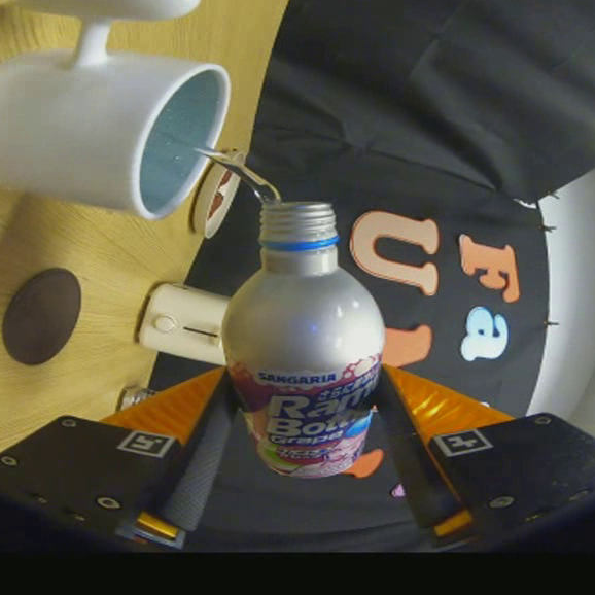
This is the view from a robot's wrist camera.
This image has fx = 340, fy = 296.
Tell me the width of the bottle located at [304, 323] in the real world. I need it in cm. 5.7 cm.
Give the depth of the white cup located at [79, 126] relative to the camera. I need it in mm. 53 mm.
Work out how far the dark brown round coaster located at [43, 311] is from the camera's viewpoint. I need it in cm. 18.7 cm.
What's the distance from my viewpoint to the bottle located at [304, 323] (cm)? 10.5 cm.
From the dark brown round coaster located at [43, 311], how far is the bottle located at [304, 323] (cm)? 20.2 cm.
